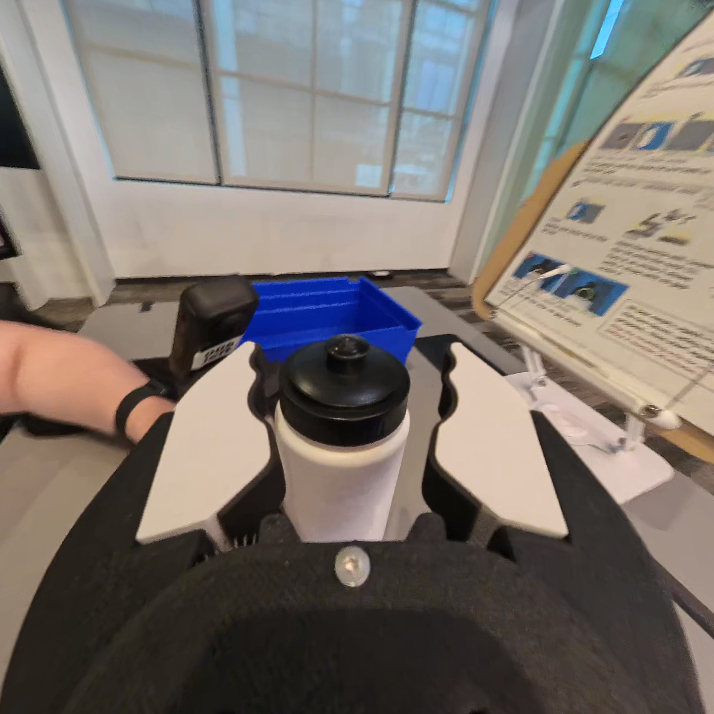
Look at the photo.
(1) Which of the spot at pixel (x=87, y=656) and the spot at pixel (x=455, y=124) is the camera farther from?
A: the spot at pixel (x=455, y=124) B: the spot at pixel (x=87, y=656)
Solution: A
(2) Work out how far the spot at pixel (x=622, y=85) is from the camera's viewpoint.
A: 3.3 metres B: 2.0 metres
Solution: A
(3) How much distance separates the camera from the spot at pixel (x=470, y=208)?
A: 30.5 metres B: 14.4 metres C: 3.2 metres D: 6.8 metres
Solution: C
